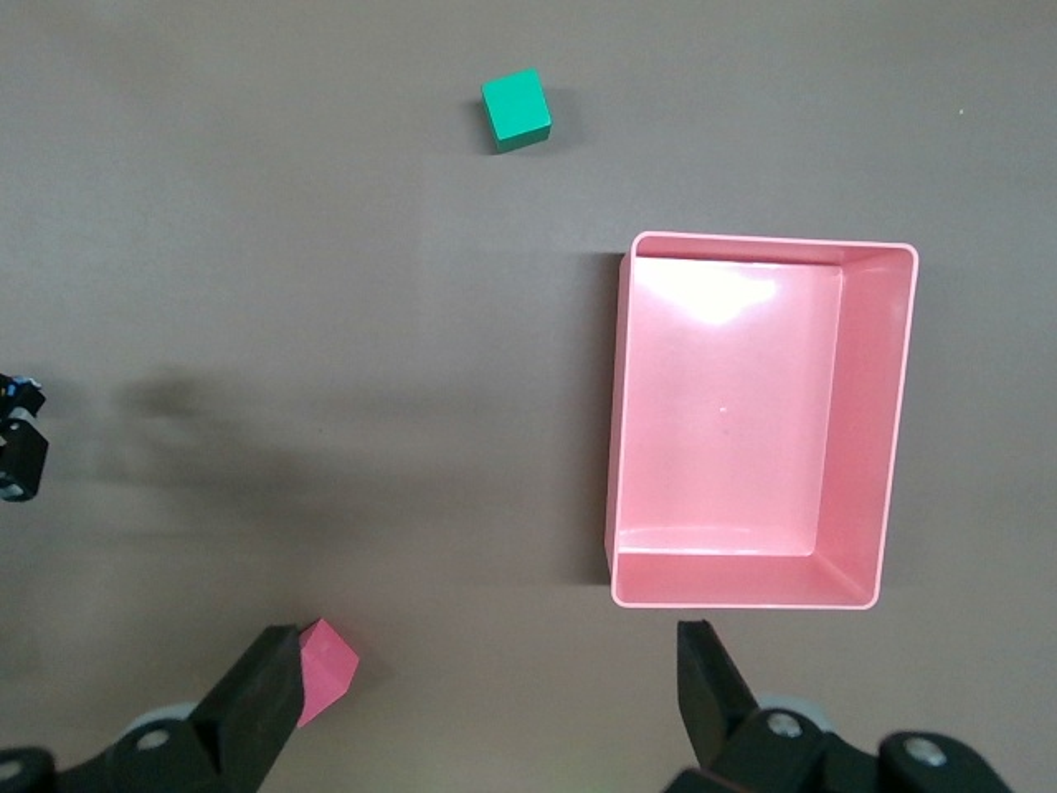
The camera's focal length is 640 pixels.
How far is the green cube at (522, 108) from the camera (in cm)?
55.0
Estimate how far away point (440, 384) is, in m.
0.623
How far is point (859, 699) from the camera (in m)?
0.687
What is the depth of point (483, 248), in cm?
60.5
